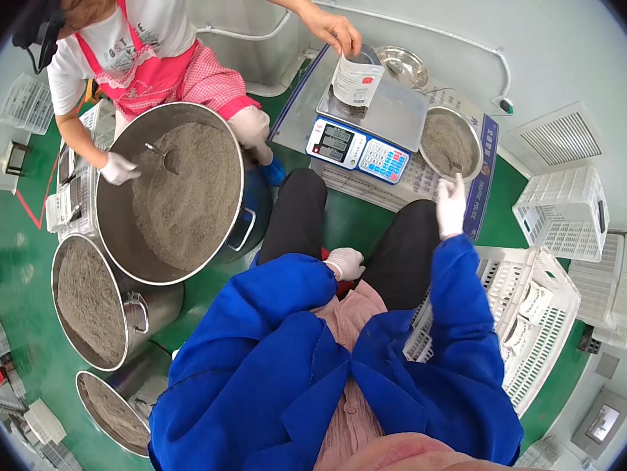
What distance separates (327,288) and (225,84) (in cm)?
60.6

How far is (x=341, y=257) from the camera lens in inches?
21.88

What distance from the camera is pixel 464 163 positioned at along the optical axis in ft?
2.101

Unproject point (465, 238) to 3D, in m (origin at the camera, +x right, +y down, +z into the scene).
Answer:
(0.305, 0.006, 0.414)

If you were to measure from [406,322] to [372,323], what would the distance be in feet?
0.440

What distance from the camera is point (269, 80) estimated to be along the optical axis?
943mm

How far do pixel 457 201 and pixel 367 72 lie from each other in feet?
1.089

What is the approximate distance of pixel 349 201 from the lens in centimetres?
105.9

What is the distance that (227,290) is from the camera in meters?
0.389

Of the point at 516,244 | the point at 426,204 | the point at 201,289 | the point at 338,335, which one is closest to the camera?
the point at 338,335

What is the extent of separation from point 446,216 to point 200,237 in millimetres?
739

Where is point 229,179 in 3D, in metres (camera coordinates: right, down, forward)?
(-0.272, -0.182, 0.730)

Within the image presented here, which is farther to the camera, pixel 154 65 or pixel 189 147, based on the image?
pixel 189 147

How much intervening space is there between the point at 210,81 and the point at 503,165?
5.253 feet

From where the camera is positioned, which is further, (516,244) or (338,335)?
(516,244)

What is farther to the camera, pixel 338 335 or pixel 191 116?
pixel 191 116

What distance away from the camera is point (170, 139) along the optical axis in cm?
68.5

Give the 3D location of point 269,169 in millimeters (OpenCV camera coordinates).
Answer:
(-181, -273, 962)

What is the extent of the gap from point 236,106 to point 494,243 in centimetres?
146.3

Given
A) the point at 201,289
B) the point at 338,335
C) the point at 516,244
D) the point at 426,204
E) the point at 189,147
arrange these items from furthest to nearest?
the point at 516,244 → the point at 201,289 → the point at 189,147 → the point at 426,204 → the point at 338,335

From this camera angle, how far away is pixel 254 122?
1.879 ft

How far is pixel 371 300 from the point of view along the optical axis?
1.681 ft

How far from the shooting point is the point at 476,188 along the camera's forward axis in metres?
0.725
